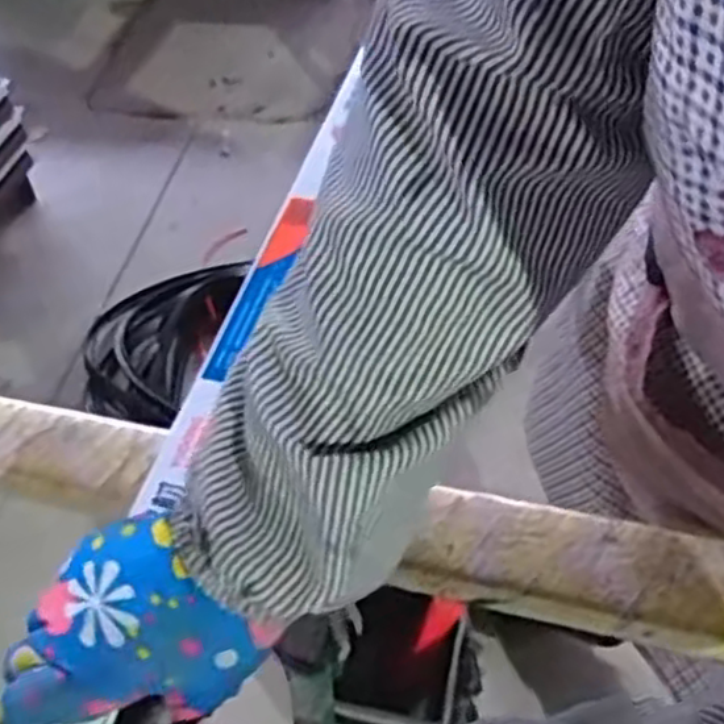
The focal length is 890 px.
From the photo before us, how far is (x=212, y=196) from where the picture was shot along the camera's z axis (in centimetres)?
208.0

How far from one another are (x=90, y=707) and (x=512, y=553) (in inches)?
9.15

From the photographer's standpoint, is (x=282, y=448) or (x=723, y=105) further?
(x=282, y=448)

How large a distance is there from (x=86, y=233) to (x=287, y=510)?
80.44 inches

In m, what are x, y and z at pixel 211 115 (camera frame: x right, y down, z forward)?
(-0.431, -0.703, 2.449)

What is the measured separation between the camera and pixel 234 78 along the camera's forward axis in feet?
8.24

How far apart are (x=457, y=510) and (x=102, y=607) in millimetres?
215

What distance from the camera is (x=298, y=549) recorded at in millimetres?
364

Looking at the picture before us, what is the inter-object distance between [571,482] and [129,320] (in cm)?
129.4

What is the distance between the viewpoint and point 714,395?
0.46 m

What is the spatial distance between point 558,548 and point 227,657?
197 mm

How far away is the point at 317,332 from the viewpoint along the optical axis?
1.223 feet

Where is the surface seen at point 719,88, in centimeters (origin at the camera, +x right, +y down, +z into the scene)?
(8.8, -6.8, 22.0)

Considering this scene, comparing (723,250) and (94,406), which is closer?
(723,250)

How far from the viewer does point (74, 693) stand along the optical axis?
14.30 inches

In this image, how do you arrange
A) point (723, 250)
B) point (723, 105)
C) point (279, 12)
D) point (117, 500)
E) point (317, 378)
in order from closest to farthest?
1. point (723, 105)
2. point (723, 250)
3. point (317, 378)
4. point (117, 500)
5. point (279, 12)

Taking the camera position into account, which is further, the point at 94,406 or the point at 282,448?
the point at 94,406

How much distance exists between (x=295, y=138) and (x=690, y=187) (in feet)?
7.03

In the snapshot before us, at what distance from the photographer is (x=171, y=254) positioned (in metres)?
2.00

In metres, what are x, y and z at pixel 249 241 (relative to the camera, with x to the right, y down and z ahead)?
(-0.270, -0.289, 2.065)

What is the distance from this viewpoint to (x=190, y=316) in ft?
6.01

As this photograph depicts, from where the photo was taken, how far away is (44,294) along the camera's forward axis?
2.14 metres

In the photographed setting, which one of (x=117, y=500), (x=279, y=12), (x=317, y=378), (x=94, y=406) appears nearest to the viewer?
(x=317, y=378)
